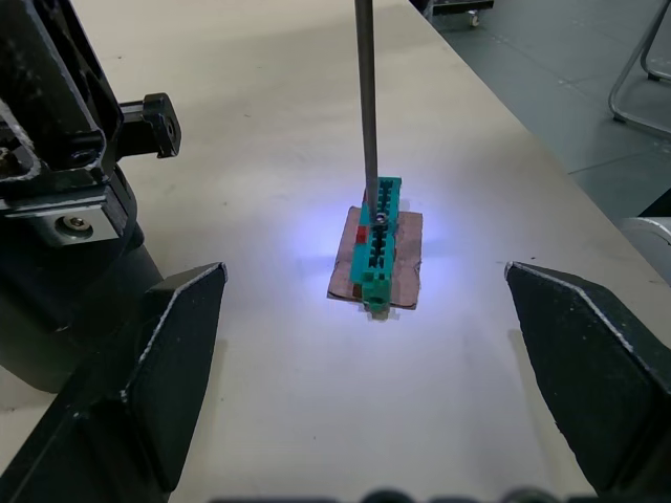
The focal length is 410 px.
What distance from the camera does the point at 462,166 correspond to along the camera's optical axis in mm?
163

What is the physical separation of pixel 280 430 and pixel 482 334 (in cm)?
5.9

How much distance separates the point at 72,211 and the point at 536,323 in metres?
0.092

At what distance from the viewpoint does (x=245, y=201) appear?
157mm

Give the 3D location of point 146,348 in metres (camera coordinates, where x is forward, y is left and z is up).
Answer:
(0.065, 0.030, -0.016)

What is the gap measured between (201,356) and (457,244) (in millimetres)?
87

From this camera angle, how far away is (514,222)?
141 millimetres

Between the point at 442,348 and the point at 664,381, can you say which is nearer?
the point at 664,381

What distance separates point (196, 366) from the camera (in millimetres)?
87

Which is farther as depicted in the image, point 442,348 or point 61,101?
point 442,348

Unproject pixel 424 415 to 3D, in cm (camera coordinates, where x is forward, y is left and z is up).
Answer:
(10.1, -2.1, -4.1)

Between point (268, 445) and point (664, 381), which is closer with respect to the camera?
point (664, 381)

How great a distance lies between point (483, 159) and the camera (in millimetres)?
166

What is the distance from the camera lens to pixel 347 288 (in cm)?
12.7

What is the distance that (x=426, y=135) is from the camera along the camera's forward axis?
7.02 inches

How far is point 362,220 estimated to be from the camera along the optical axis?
131 millimetres

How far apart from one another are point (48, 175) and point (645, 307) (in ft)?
0.487
